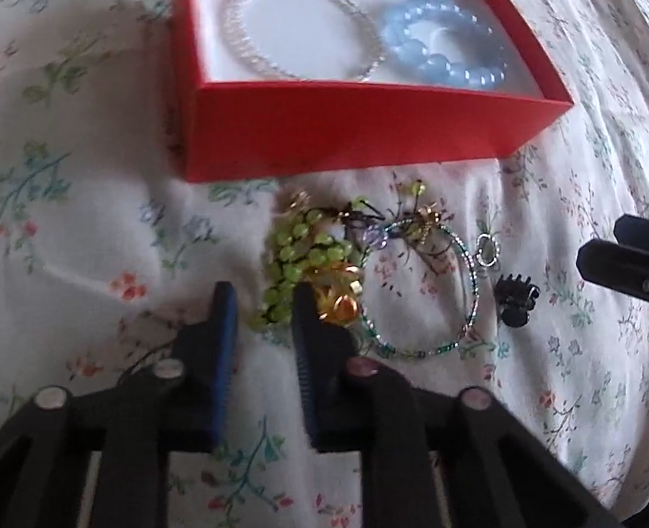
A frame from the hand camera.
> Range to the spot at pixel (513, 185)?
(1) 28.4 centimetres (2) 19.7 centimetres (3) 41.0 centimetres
2
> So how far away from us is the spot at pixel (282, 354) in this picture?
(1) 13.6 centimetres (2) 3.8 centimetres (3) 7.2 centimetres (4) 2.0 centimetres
1
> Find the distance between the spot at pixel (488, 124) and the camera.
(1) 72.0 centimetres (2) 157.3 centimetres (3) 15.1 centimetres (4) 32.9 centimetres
3
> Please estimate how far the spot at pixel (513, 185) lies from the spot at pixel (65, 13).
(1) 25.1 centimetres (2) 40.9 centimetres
1
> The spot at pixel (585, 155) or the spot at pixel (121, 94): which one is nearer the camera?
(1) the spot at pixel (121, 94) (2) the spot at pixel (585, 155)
1
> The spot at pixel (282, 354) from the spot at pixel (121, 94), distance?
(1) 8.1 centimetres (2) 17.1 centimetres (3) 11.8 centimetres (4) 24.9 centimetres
3
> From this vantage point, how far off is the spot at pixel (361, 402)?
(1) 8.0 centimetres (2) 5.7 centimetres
1
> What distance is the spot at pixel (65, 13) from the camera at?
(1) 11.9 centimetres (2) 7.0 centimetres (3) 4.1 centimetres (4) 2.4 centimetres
1
